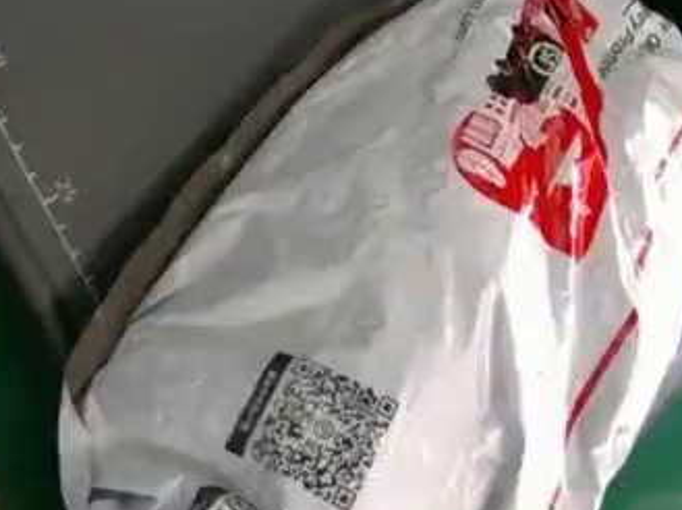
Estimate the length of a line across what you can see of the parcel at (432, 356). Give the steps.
Real size ~ 16.8 cm
Edges: (216, 200), (608, 483)
Size in pixels = sqrt((608 - 216)**2 + (483 - 200)**2) = 483 px
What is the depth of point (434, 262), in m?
0.28
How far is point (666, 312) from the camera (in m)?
0.36
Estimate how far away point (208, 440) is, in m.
0.25
